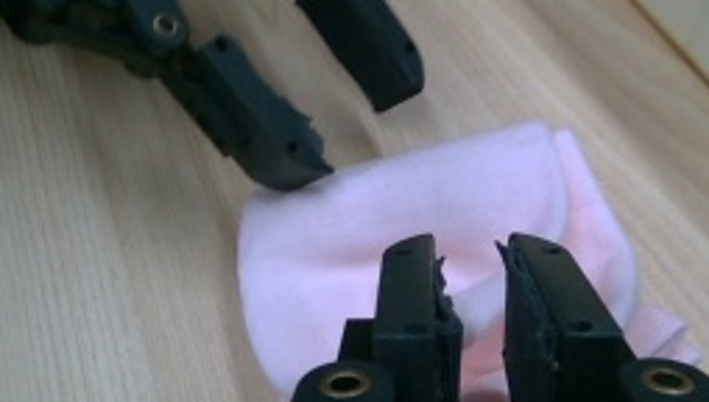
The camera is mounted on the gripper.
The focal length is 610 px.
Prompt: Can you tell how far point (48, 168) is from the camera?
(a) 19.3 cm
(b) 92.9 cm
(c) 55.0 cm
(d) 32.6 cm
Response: a

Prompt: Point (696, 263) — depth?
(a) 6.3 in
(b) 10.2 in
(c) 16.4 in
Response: a

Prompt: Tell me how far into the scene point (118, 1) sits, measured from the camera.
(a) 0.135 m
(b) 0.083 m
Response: a

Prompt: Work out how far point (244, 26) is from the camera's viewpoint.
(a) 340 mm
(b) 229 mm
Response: b

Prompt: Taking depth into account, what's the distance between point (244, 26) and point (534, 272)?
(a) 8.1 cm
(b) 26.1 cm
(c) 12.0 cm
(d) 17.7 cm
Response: d

